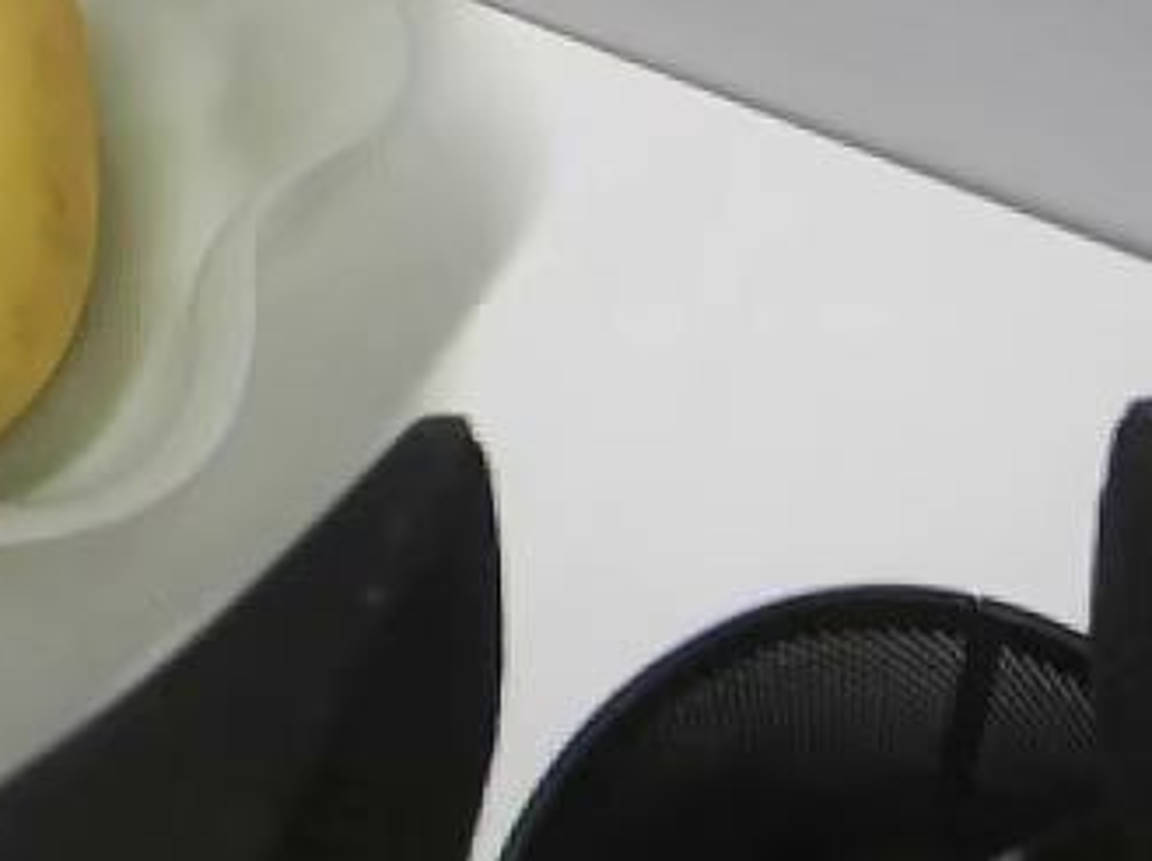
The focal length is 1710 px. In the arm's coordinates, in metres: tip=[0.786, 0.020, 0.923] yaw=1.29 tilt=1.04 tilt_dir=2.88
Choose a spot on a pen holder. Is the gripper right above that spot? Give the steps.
Pen holder: at (821, 845)
Where the gripper would land: (831, 827)
Error right in the image: about -0.001 m
Error up in the image: about -0.001 m
Image right, in the arm's axes = (cos(yaw), sin(yaw)) = (cos(1.29), sin(1.29)) = (0.277, 0.961)
Image up, in the arm's axes = (-sin(yaw), cos(yaw)) = (-0.961, 0.277)
Move = error right * image right + error up * image up = -0.001 * (0.277, 0.961) + (-0.001) * (-0.961, 0.277) = (0.001, -0.001) m
Target = tip + move = (0.786, 0.020) + (0.001, -0.001) = (0.787, 0.019) m
Length of the move = sqrt(0.001^2 + (-0.001)^2) = 0.001 m
Lined up (within 0.02 m)? 0.001 < 0.02, so yes
